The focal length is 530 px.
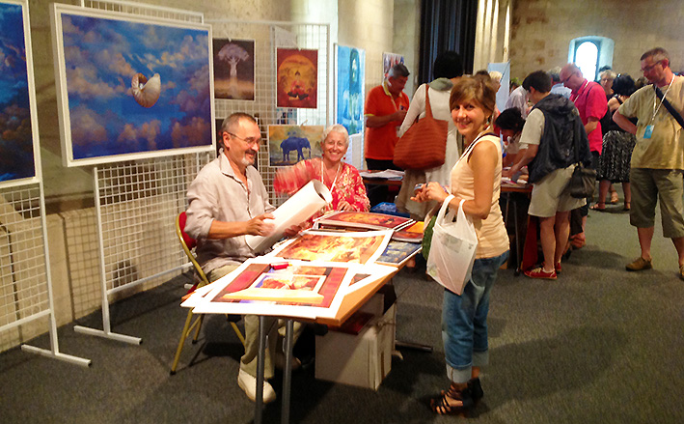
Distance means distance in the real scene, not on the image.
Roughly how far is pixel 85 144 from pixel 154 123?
0.45 metres

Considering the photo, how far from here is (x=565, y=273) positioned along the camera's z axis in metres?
4.37

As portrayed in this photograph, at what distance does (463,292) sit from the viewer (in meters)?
2.15

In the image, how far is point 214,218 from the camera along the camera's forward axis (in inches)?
94.7

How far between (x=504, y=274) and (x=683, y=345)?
1420 millimetres

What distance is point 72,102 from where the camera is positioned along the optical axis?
2.62m

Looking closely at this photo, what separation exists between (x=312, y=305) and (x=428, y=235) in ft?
2.48

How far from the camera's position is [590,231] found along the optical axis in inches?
230

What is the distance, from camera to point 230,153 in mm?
2500

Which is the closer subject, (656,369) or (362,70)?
(656,369)

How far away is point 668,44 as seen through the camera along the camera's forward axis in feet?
48.8

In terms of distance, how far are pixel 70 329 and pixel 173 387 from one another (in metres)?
1.05

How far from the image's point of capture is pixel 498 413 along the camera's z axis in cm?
237

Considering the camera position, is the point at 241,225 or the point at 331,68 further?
the point at 331,68

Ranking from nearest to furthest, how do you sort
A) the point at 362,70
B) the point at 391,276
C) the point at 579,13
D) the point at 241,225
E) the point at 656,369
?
the point at 391,276 < the point at 241,225 < the point at 656,369 < the point at 362,70 < the point at 579,13

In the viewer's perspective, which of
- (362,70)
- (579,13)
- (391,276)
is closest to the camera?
(391,276)

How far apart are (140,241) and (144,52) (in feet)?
4.44

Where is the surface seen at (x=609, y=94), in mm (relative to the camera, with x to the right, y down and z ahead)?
(4087, -1800, 8172)

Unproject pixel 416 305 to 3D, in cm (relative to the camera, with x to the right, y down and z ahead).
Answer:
(50, 63, 361)

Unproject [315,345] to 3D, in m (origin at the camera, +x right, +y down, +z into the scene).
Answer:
(-0.13, 0.64, 2.56)

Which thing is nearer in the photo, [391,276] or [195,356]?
[391,276]

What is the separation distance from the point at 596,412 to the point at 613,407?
11cm

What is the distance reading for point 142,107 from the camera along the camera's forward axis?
2.97 metres
